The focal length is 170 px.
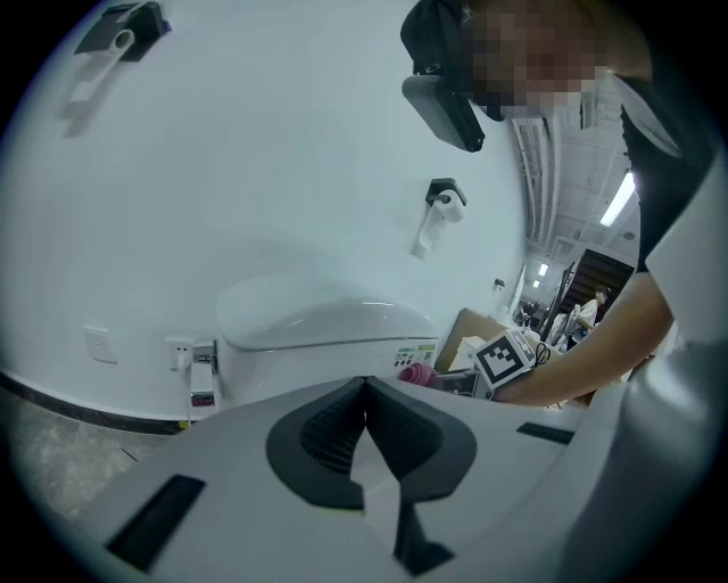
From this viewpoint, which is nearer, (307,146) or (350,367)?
(350,367)

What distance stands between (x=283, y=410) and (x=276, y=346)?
8.2 centimetres

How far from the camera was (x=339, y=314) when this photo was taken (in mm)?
181

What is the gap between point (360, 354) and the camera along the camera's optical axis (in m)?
0.21

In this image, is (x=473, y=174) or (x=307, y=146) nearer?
(x=307, y=146)

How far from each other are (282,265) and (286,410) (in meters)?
0.39

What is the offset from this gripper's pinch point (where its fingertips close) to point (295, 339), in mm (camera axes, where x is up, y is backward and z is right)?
(9, -38, -68)

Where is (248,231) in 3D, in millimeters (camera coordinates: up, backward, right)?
(129, -326, -246)

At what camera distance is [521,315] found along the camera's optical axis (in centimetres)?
398.1

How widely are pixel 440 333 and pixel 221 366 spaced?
48.53 inches

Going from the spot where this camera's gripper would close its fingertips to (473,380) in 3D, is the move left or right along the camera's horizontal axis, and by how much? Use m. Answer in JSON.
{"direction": "right", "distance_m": 0.167}

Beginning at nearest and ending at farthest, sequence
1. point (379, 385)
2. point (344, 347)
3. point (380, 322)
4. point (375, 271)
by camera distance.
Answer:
point (379, 385)
point (344, 347)
point (380, 322)
point (375, 271)

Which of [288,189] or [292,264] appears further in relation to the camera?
[292,264]

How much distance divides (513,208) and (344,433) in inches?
98.63

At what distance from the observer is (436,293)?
888 millimetres

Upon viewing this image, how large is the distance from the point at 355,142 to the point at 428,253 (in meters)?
0.52

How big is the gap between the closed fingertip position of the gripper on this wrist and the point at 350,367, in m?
0.11

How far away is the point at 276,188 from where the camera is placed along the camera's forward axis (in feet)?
1.08

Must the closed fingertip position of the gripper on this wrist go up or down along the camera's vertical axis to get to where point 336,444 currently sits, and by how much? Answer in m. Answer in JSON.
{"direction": "down", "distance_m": 0.024}

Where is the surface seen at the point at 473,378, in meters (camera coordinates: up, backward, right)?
(-0.137, -0.225, 0.175)

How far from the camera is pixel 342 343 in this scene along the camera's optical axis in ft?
0.62

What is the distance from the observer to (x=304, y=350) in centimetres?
15.7

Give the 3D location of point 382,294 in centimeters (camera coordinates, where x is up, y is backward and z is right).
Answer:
(-1.2, -63.5, 7.8)

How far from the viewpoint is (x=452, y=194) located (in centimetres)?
53.9

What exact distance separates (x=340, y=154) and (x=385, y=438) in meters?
0.53

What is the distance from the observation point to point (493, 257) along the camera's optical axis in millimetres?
1394

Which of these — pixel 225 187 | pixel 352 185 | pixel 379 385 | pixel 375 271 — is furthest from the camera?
pixel 375 271
